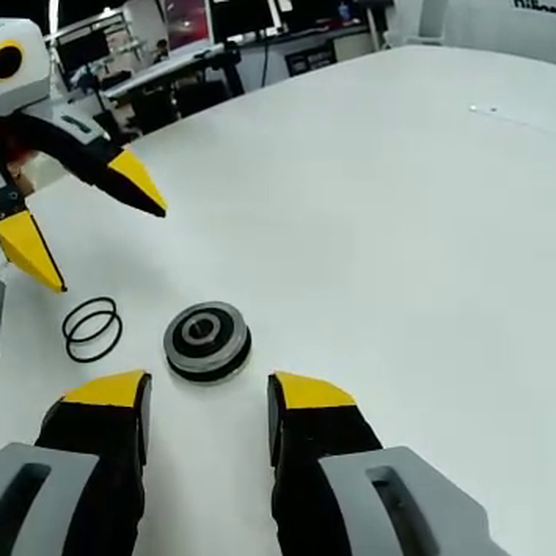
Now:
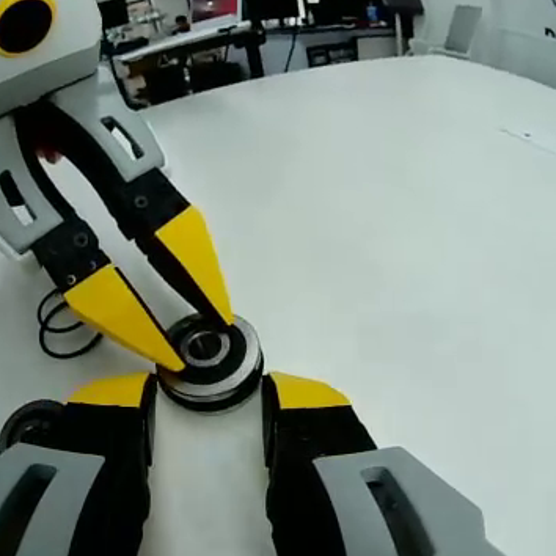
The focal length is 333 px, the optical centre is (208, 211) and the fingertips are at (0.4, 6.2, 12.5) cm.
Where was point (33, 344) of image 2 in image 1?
[61, 355]
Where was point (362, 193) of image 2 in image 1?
[338, 191]
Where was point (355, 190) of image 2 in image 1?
[332, 189]
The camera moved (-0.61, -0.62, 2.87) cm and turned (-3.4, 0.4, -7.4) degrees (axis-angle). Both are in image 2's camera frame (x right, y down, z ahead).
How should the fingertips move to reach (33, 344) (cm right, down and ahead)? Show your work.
In image 1: (61, 355)
Lens distortion: too large to triangulate
Depth: about 15.4 cm
Right of the camera: about -9.6 cm
Down from the camera: about 7.3 cm
Offset = (right, down, depth) - fingertips = (-9.6, 7.3, 15.4) - (0.4, 6.2, 12.5) = (-10.0, 1.1, 2.9) cm
Between the fingers? no
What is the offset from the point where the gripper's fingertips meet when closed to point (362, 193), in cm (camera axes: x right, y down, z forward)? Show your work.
In image 1: (338, 191)
Lens distortion: too large to triangulate
Depth: about 22.1 cm
Right of the camera: about 11.0 cm
Down from the camera: about -1.3 cm
Offset = (right, down, depth) - fingertips = (11.0, -1.3, 22.1) - (0.4, 6.2, 12.5) = (10.6, -7.5, 9.6) cm
Between the fingers? no
